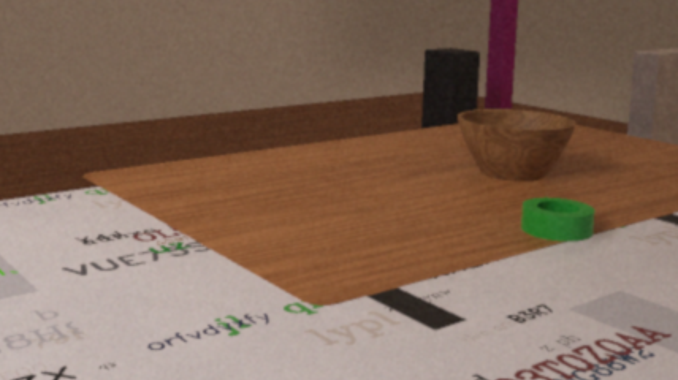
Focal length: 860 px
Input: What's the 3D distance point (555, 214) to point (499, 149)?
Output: 161mm
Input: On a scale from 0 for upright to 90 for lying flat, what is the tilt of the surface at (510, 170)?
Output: 31 degrees
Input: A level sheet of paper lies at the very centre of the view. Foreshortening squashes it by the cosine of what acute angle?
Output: 75 degrees
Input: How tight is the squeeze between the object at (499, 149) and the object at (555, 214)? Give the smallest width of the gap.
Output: 105mm
